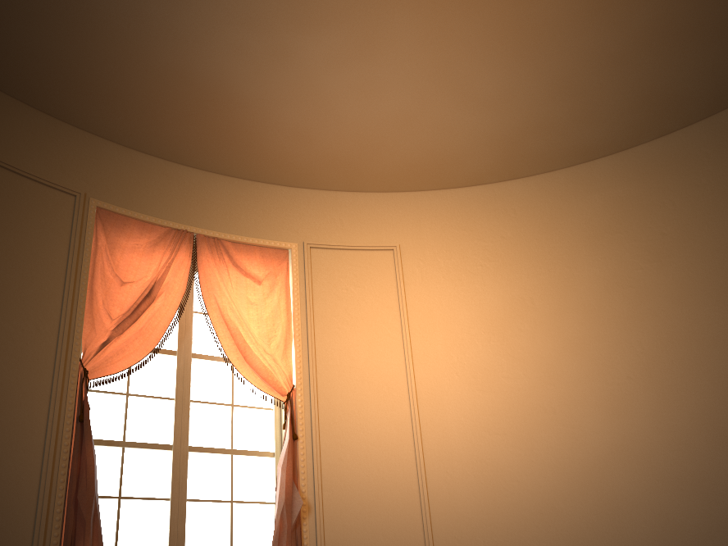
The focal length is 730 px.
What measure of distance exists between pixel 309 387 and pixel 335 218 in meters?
1.36

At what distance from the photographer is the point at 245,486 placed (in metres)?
4.45

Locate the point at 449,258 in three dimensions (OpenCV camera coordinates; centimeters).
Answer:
(63, -10, 531)

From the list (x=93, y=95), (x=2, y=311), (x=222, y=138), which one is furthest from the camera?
(x=222, y=138)

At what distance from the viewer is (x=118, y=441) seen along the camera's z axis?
4.22 meters

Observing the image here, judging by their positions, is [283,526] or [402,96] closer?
[283,526]

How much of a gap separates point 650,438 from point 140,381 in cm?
316

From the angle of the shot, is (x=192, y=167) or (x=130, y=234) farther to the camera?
(x=192, y=167)

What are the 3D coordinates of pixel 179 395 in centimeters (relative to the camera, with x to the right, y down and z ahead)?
(-115, 76, 453)

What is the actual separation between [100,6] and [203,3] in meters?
0.54

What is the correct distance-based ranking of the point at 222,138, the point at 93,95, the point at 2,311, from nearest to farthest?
the point at 2,311 → the point at 93,95 → the point at 222,138

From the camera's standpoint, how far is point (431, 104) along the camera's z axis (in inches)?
190

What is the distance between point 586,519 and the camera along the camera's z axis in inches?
168

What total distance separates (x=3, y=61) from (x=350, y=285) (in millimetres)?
2475

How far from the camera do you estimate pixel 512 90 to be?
15.6ft

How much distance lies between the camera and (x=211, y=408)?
15.1 feet

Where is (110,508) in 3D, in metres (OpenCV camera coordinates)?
(-1.41, 1.31, 4.02)

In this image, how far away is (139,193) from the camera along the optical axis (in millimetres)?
4868

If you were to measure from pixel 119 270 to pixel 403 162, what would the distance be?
2101mm

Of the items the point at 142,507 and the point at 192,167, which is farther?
the point at 192,167

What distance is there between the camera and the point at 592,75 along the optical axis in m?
4.69

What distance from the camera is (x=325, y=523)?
4257 mm

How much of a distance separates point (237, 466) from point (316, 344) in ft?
3.07
